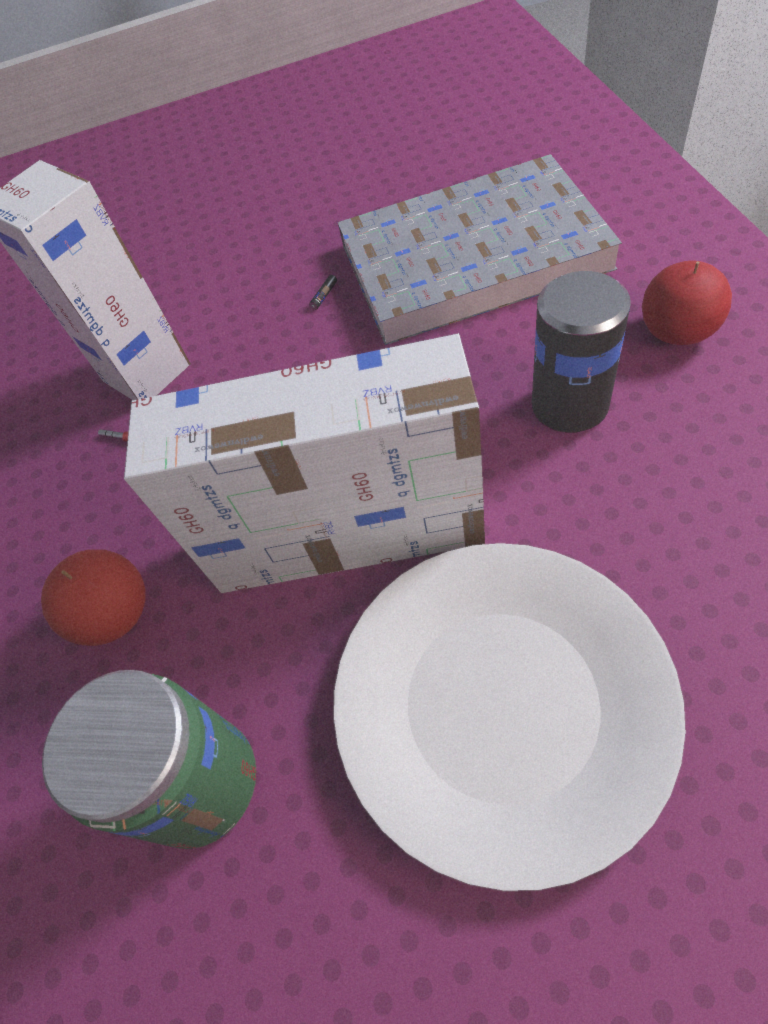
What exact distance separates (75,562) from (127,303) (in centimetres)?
24.4

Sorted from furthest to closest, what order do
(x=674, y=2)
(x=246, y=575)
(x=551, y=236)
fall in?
(x=674, y=2) > (x=551, y=236) > (x=246, y=575)

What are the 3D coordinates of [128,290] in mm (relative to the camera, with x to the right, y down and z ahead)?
(-226, -196, 595)

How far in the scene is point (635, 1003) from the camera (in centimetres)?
37.4

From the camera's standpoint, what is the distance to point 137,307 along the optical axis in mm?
611

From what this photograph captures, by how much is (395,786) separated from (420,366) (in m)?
0.270

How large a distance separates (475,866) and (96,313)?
520 millimetres

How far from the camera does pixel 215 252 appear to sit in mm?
785

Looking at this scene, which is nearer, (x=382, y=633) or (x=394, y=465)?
(x=394, y=465)

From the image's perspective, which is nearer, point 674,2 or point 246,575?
point 246,575

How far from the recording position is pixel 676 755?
16.28 inches

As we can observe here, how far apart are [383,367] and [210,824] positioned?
0.304 m

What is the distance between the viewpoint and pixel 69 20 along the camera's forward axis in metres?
2.680

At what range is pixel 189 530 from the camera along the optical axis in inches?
18.24

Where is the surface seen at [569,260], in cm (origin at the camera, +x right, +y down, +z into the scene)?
(17.8, -24.1, 64.5)

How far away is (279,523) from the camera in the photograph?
1.544 feet

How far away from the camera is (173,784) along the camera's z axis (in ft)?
1.190
